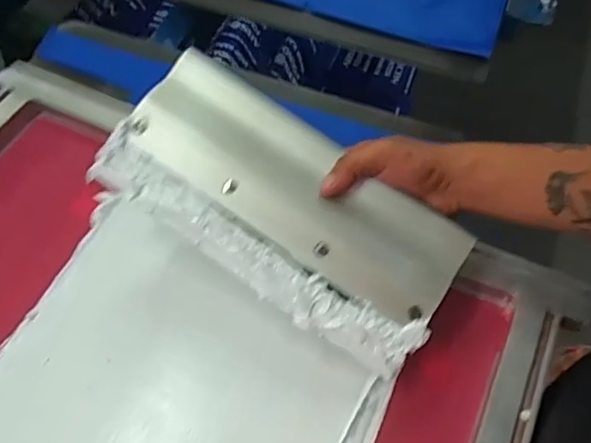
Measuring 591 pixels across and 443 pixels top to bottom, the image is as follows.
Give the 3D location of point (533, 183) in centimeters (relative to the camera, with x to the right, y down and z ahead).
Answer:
(19.2, -3.0, 44.9)

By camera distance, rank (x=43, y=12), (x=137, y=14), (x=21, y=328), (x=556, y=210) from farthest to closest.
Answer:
(x=43, y=12), (x=137, y=14), (x=21, y=328), (x=556, y=210)

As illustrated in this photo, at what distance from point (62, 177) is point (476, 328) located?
448 mm

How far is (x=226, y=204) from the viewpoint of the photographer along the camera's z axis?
0.478 metres

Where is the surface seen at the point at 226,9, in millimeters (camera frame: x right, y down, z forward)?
(-104, -319, 850)

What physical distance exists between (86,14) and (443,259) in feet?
3.553

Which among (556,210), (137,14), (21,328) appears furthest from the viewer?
(137,14)

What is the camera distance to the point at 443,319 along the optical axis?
1.724 feet

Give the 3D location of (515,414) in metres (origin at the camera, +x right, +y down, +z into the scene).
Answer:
(0.176, 0.155, 0.449)

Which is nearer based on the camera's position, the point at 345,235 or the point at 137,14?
the point at 345,235

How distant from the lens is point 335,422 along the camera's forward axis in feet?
1.601

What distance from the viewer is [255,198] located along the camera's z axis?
0.479 m

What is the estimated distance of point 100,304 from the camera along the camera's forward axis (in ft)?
1.758

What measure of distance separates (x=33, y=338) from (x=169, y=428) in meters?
0.151

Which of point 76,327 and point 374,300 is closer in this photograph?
point 374,300

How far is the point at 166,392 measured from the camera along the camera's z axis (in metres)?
0.504

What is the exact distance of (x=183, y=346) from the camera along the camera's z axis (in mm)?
525

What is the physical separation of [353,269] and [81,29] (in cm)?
56.9

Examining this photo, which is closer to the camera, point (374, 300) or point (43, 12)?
point (374, 300)

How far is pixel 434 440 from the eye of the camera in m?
0.490

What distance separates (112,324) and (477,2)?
75.7 cm

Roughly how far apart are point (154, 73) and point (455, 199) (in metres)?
0.468

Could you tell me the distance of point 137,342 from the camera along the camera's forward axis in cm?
52.2
